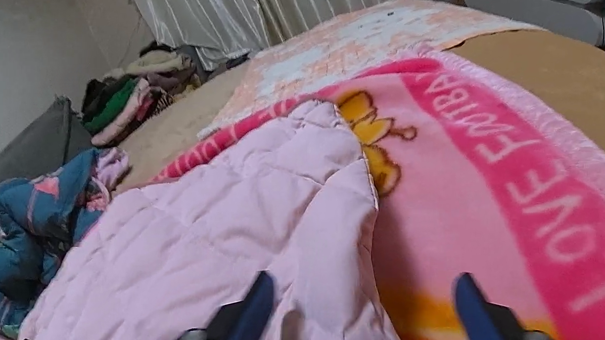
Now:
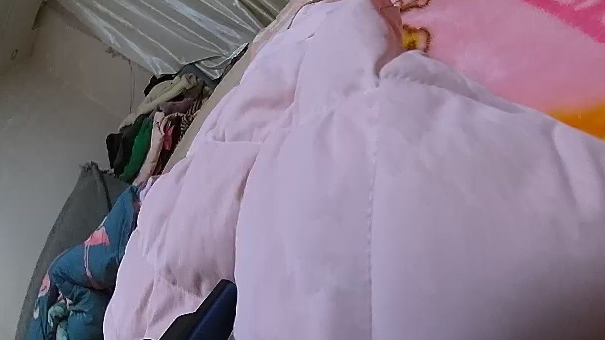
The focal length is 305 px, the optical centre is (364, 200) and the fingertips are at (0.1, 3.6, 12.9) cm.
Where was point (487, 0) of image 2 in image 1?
[460, 165]
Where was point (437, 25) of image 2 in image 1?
[410, 171]
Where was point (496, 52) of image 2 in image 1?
[443, 227]
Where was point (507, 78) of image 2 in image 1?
[439, 257]
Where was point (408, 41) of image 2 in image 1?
[381, 172]
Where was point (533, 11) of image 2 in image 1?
[489, 198]
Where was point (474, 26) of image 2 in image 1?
[438, 190]
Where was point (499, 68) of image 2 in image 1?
[439, 244]
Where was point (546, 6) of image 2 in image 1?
[502, 198]
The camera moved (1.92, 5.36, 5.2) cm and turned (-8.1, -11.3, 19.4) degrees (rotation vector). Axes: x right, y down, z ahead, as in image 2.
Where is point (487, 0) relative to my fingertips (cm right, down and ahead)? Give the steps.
Same point in image 1: (460, 165)
Lens distortion: too large to triangulate
Estimated depth ≈ 18.5 cm
Right of the camera ≈ 9.5 cm
Down from the camera ≈ -15.6 cm
From the fingertips = (right, down, depth) − fingertips = (9.5, -15.6, 18.5) − (0.1, 3.6, 12.9) = (9.4, -19.2, 5.6) cm
Between the fingers? no
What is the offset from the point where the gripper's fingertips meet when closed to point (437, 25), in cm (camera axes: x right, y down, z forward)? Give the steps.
Same point in image 1: (410, 171)
Lens distortion: too large to triangulate
Estimated depth ≈ 21.5 cm
Right of the camera ≈ 6.0 cm
Down from the camera ≈ -14.3 cm
From the fingertips = (right, down, depth) − fingertips = (6.0, -14.3, 21.5) − (0.1, 3.6, 12.9) = (5.9, -17.9, 8.6) cm
Between the fingers? no
